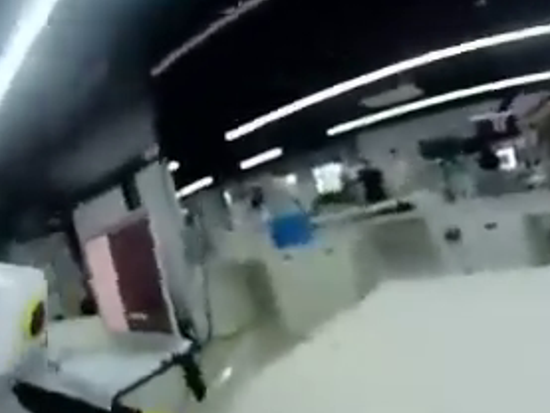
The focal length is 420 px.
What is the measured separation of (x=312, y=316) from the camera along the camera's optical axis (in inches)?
119.29

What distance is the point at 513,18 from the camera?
3670 mm

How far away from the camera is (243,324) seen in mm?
3704

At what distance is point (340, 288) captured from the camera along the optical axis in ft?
9.27

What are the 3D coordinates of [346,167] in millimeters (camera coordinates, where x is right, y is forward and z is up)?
(848, 5052, 485)

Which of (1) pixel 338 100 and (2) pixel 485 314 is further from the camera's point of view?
(1) pixel 338 100

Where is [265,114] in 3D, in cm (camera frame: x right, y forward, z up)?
(-12.9, 520.0, 116.6)

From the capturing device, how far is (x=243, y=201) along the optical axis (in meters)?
5.43

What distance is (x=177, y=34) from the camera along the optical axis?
11.076 ft

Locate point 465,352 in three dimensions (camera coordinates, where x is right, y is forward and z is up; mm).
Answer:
(328, 636, -236)

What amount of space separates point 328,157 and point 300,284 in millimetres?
2415

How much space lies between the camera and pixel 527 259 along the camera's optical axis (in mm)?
2090

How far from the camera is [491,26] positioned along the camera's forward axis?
3827 millimetres

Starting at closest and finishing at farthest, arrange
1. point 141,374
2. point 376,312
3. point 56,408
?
point 56,408, point 141,374, point 376,312

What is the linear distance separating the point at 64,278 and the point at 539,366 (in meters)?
4.41

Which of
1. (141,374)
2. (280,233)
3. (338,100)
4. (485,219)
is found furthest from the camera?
(338,100)

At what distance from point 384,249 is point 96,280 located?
1.70 m

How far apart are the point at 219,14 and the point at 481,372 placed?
335.0 cm

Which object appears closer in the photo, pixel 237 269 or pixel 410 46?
pixel 237 269

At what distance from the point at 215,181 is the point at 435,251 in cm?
385.9

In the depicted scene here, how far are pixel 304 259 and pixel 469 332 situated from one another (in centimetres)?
229.6

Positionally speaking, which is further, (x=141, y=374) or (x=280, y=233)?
(x=280, y=233)

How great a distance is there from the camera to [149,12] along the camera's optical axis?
122.73 inches
